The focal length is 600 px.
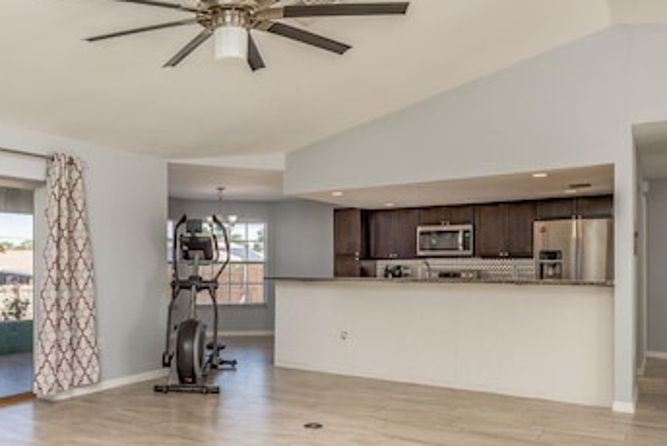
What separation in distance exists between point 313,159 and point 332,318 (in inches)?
71.1

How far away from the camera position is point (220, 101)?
5.29 m

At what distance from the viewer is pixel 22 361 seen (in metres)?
5.18

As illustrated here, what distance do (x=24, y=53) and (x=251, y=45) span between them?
5.85 ft

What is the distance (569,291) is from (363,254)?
3.79 metres

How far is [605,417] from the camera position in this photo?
515 centimetres

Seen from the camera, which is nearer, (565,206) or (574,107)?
(574,107)

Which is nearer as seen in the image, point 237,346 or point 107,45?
point 107,45

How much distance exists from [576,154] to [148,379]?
4627 millimetres

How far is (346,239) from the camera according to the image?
9.31 meters

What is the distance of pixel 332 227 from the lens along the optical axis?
9.93 metres

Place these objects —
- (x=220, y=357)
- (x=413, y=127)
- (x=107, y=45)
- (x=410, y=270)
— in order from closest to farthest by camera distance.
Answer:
(x=107, y=45), (x=413, y=127), (x=220, y=357), (x=410, y=270)

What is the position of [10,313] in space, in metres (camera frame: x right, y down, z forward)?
(-2.96, 0.82, 5.11)

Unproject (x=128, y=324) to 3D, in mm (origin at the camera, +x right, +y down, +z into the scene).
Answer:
(-2154, 1069, 6042)

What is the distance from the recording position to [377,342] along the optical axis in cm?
662

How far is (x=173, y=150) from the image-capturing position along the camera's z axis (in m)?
6.34

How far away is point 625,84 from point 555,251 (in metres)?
2.58

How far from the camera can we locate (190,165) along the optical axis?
687cm

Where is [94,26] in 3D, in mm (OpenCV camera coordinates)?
(-1496, -1226, 3656)

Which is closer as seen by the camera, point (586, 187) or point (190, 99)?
point (190, 99)

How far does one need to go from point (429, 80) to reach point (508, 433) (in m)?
3.10

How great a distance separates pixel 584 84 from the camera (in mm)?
5563

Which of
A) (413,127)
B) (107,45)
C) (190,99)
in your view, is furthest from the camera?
(413,127)
